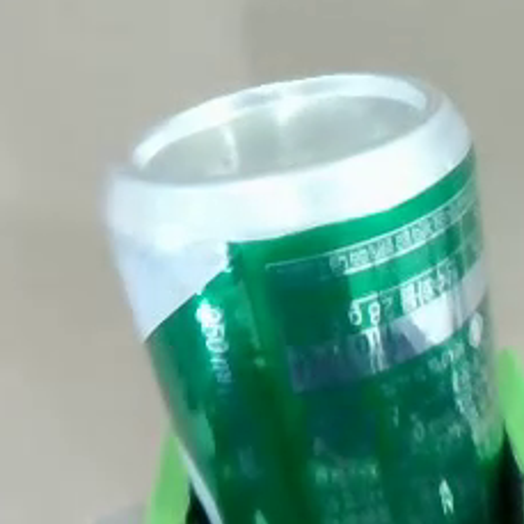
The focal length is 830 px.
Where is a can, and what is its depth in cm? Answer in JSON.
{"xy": [294, 223], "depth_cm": 10.1}
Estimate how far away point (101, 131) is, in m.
0.291
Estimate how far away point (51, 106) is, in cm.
28.8
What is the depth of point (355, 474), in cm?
10.4
